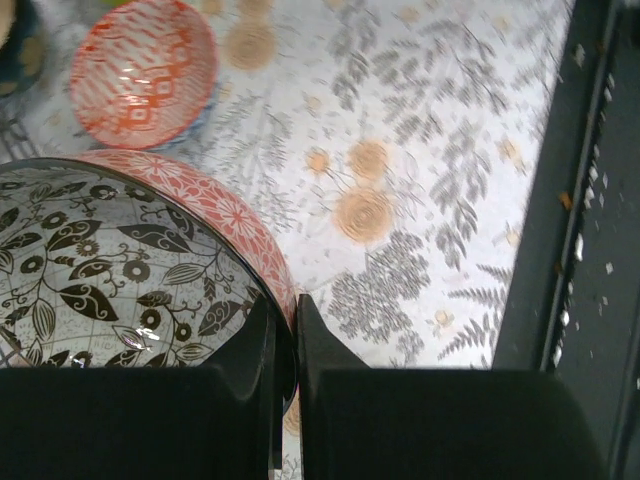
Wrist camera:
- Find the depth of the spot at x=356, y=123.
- 33.2cm
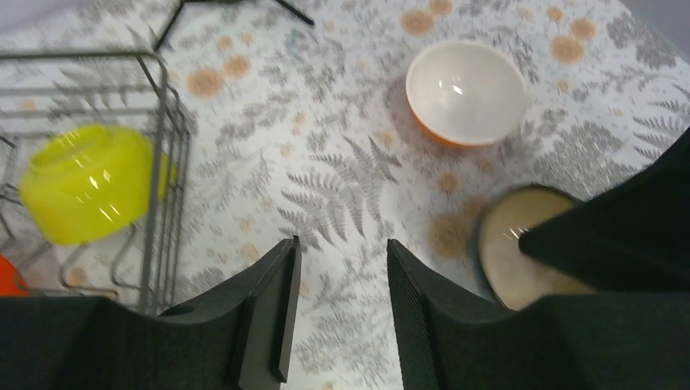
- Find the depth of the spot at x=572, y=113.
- 39.2cm
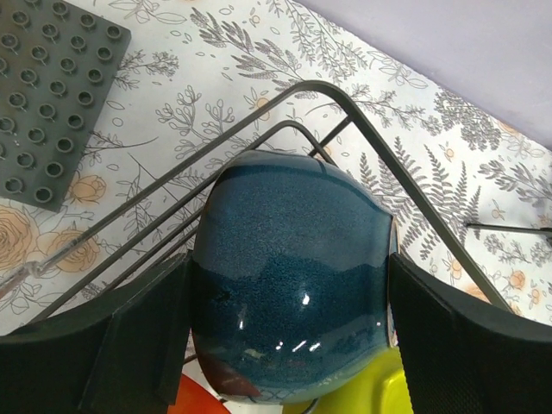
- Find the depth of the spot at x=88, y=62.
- 24.2cm
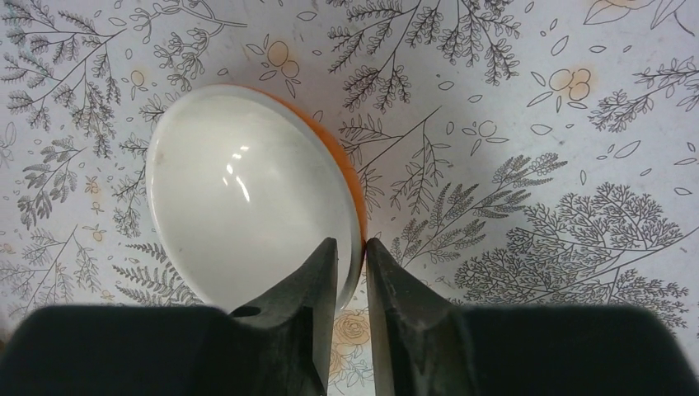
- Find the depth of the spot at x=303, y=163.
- 17.7cm
